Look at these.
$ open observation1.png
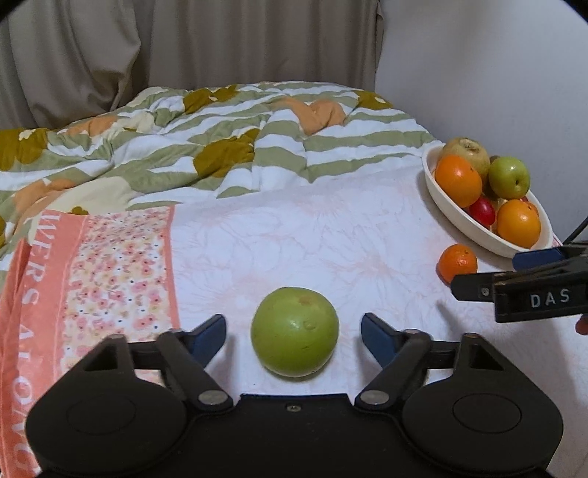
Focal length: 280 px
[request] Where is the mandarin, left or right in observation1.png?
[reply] right
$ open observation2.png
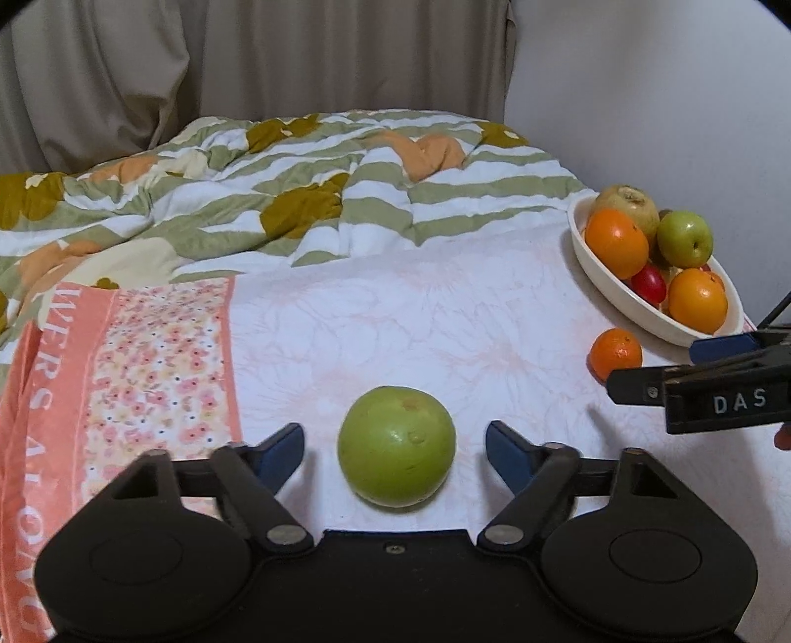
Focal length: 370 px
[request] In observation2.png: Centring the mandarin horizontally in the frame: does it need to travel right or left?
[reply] left
